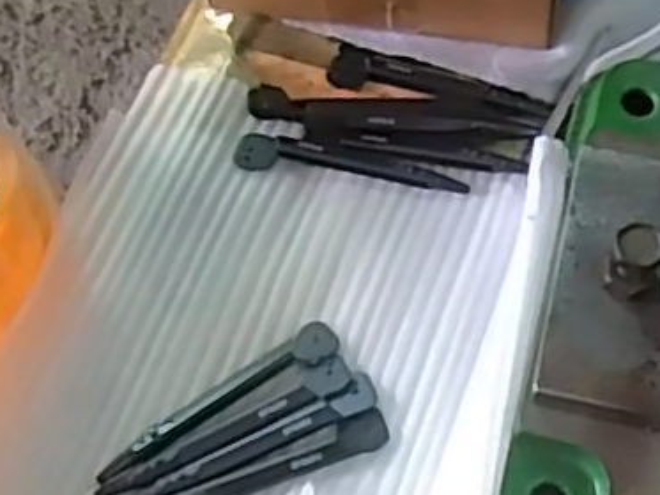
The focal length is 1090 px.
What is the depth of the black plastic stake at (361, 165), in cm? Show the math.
Edge pixels: (233, 158), (465, 182)
True size ≈ 9.8 cm
Size in the image = √((465 − 233)² + (182 − 158)²) = 233 px
Depth = focal length × true size ÷ size in the image = 1090 × 9.8 ÷ 233 = 45.8 cm
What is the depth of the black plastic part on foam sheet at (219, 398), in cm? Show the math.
Edge pixels: (95, 479), (332, 332)
True size ≈ 10.4 cm
Size in the image = √((332 − 95)² + (479 − 332)²) = 279 px
Depth = focal length × true size ÷ size in the image = 1090 × 10.4 ÷ 279 = 40.6 cm
